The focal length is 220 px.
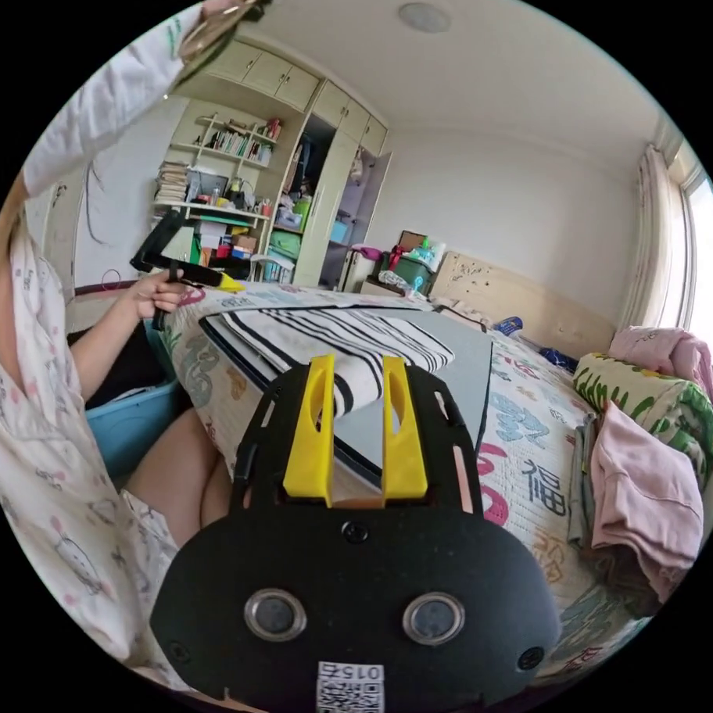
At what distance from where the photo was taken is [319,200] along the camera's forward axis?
10.652ft

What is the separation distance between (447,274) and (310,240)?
240.8 cm

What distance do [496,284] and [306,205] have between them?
3319 millimetres

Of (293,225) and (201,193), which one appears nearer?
(201,193)

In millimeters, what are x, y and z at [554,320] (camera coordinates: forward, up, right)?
(2380, 551, 2854)

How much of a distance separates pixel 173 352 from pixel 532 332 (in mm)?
3708

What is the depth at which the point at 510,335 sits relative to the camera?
2.581 meters

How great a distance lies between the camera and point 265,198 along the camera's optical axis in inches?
108.68

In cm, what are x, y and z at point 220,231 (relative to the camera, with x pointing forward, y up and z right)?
(271.2, 193.8, -208.4)

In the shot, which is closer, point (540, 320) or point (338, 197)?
point (540, 320)

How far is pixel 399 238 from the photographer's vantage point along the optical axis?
11.908 feet

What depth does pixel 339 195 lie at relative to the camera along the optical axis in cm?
346.3

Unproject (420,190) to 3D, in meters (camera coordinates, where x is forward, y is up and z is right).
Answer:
(3.253, 3.019, 1.155)

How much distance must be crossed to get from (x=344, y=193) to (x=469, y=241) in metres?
2.530

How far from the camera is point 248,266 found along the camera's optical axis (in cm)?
289.0

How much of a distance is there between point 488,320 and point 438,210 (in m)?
2.136

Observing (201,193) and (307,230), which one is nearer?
(201,193)

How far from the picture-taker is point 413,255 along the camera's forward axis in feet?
10.226

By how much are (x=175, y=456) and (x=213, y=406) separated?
0.202 meters

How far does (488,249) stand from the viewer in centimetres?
284.2

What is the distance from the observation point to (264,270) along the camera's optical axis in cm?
331.0
